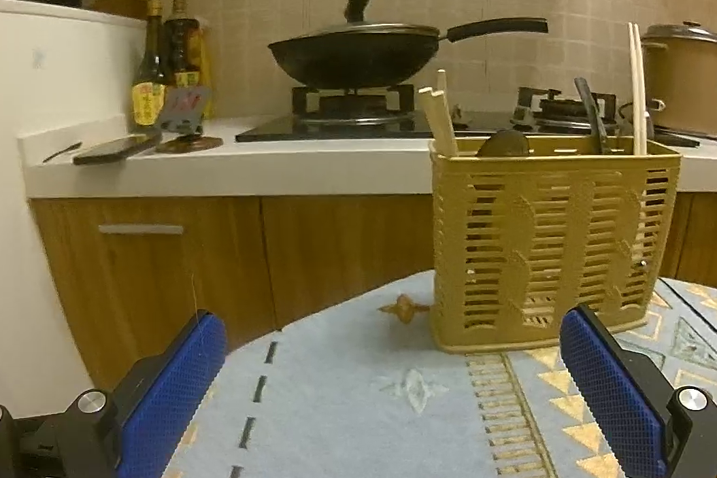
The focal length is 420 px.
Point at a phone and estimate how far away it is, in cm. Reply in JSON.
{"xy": [112, 149], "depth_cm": 46.1}
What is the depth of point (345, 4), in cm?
95.4
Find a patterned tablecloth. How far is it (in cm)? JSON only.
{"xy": [340, 440], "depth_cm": 21.3}
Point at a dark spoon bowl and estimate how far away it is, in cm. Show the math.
Location: (503, 145)
Endpoints: (482, 143), (529, 142)
Span in pixels = sqrt((529 - 482)^2 + (143 - 142)^2) = 47 px
Physical span ≈ 2.9 cm
Depth = focal length * physical span / span in pixels = 420 * 2.9 / 47 = 25.9 cm
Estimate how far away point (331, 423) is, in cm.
22.6
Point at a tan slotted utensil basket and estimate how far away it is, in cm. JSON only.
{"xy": [554, 243], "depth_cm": 26.3}
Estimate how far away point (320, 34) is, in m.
0.595
